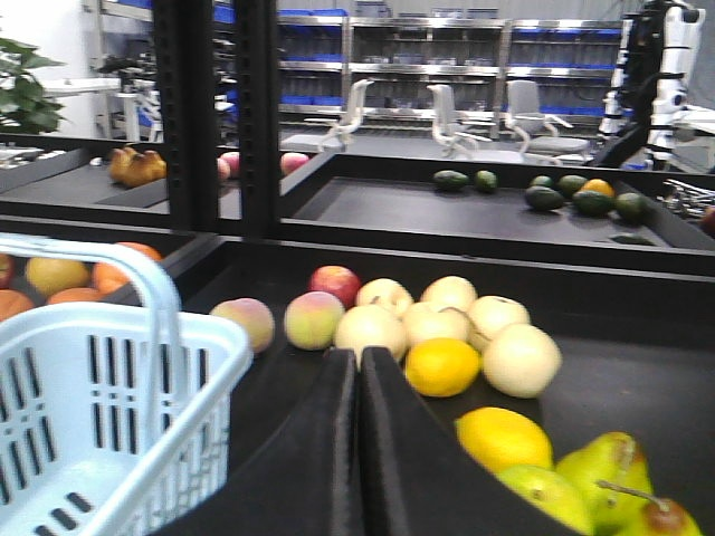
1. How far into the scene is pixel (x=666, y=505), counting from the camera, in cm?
36.5 cm
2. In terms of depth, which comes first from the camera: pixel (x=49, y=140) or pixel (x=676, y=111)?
pixel (x=49, y=140)
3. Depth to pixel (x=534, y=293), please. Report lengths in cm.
84.4 cm
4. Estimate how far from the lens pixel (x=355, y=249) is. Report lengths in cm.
88.5 cm
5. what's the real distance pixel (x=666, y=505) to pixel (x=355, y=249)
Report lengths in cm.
58.3 cm
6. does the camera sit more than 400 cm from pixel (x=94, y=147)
no
